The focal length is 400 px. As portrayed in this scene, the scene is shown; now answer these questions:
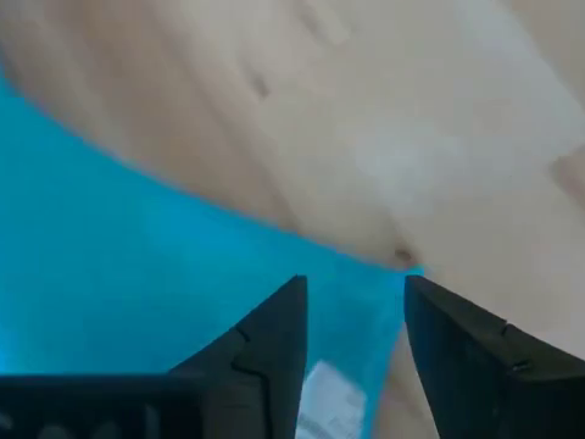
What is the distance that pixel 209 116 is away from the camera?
13.7cm

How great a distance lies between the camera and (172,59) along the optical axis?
0.460 ft

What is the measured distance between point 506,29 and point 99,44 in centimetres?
14.0

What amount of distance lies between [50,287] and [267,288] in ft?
0.241

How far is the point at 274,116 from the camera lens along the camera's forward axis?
0.133 metres

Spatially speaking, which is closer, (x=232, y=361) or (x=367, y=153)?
(x=232, y=361)

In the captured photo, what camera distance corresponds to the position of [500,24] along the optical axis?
0.125 metres

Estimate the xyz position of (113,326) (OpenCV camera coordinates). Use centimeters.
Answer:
(-5.9, 3.5, 13.4)

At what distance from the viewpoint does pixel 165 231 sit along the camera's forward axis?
0.441ft

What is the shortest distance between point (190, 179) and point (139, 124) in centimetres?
2.7

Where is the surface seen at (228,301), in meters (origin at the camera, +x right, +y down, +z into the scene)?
(-0.021, 0.027, 0.130)

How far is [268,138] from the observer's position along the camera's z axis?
0.437ft

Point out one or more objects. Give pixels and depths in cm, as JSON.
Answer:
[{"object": "blue towel", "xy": [72, 281], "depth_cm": 13.6}]

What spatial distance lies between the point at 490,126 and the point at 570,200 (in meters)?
0.034

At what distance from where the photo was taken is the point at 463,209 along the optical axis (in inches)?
4.82

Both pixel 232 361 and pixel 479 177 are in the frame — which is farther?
pixel 479 177

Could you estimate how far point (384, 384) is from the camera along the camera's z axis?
12.2 centimetres
